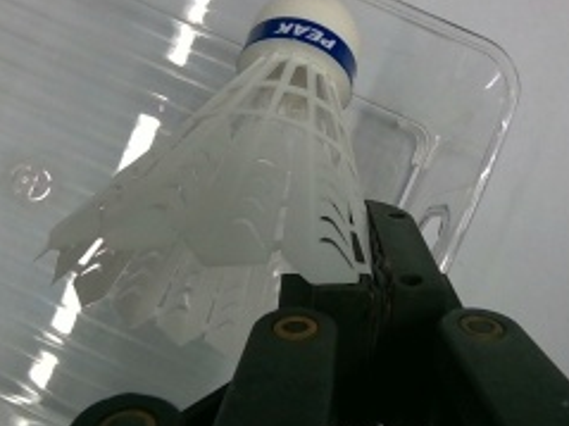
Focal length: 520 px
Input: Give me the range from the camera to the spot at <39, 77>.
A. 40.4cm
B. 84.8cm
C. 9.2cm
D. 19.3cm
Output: D. 19.3cm
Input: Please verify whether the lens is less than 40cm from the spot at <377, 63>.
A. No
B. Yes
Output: B. Yes
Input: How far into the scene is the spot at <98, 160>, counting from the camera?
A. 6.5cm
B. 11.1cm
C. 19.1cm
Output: C. 19.1cm
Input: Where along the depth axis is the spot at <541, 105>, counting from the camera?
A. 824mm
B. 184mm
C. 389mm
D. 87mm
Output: B. 184mm
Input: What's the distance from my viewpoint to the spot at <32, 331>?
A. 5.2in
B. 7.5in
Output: B. 7.5in
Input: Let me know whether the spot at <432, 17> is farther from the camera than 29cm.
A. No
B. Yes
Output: A. No
